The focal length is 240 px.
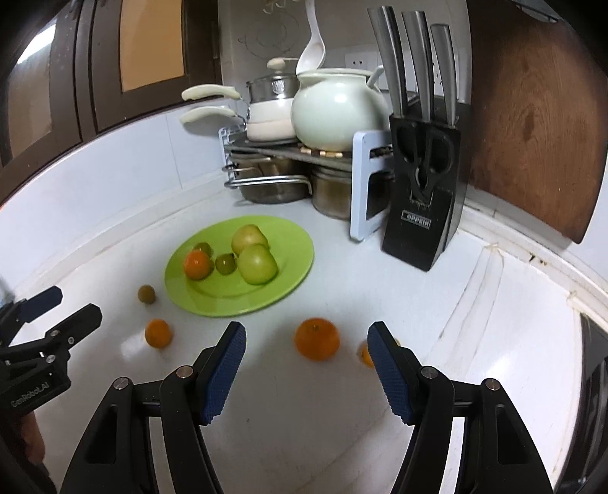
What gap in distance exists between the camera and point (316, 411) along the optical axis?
0.166m

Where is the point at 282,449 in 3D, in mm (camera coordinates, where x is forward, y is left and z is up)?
(137, 18, -162)

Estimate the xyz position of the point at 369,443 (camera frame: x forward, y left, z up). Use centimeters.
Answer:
(13.6, -5.3, -15.8)

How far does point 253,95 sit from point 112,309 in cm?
47.8

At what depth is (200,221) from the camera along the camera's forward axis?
465 mm

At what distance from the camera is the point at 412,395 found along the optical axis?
6.0cm

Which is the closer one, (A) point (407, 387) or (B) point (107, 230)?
(A) point (407, 387)

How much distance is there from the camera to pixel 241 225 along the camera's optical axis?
15.99 inches

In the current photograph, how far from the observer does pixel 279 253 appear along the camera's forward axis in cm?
34.3

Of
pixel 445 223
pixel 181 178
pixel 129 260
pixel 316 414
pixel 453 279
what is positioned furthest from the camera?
pixel 181 178

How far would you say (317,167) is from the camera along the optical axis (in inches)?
15.98

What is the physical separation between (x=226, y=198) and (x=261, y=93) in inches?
10.57

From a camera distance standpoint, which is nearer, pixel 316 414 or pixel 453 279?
pixel 316 414

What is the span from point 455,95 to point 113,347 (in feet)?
1.587

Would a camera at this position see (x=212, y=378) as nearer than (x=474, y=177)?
Yes

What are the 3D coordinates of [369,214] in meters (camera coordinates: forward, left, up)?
(0.345, -0.099, 0.049)

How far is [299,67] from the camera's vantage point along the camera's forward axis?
1.194ft

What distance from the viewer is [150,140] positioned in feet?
1.363

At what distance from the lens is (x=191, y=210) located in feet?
1.709

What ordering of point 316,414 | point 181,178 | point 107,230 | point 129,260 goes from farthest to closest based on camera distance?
point 181,178, point 107,230, point 129,260, point 316,414

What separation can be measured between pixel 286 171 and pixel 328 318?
1.028 ft

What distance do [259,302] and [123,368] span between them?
0.195 metres

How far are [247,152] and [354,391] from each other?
456 mm
